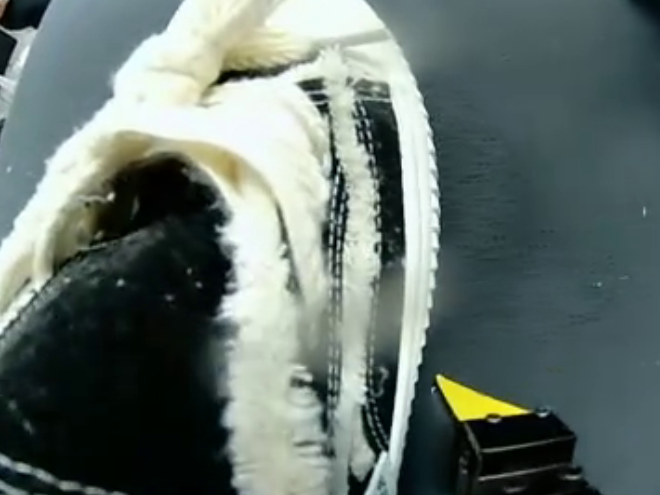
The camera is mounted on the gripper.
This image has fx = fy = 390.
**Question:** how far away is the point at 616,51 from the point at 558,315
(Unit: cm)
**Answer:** 12.0cm

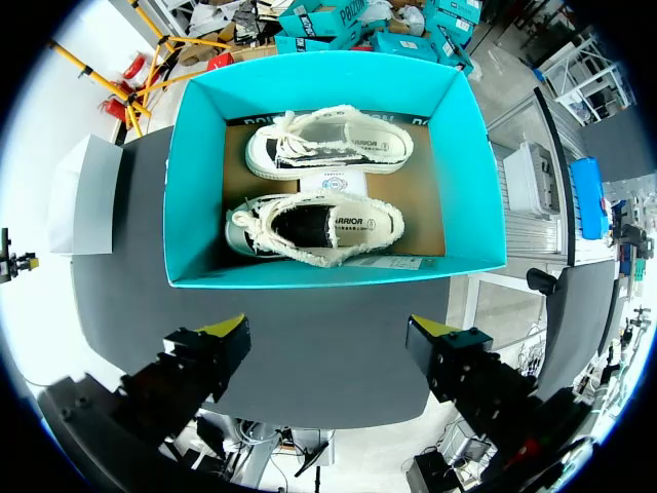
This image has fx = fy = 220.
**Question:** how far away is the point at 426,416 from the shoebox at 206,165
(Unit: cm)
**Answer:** 183.8cm

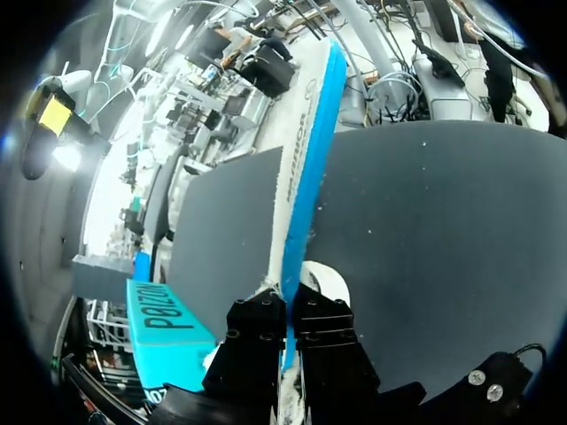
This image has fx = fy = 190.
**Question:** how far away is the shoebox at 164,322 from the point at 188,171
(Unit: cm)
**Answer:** 115.4cm

